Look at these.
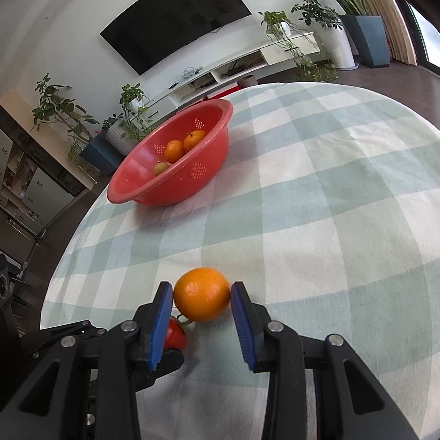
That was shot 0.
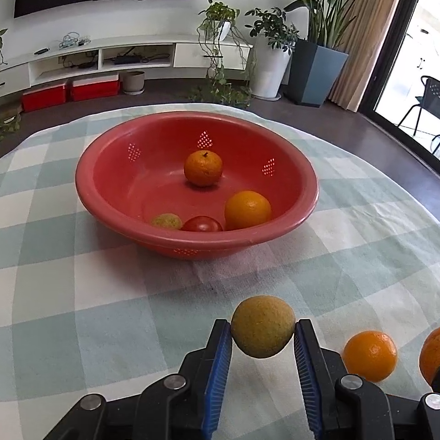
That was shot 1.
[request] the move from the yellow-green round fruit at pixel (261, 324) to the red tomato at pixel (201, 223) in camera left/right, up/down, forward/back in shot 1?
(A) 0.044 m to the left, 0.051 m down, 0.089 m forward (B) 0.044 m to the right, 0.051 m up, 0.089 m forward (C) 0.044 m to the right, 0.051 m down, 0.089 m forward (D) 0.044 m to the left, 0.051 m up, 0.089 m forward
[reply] D
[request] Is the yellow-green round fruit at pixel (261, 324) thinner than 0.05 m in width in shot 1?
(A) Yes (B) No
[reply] A
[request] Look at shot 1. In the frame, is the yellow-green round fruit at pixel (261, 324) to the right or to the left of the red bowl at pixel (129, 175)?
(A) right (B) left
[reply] A
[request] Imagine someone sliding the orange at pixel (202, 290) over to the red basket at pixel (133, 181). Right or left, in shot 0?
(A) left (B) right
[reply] A
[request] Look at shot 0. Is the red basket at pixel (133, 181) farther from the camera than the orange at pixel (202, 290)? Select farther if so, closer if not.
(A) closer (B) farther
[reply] B
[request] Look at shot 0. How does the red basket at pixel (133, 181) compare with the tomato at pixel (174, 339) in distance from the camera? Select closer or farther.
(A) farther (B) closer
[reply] A
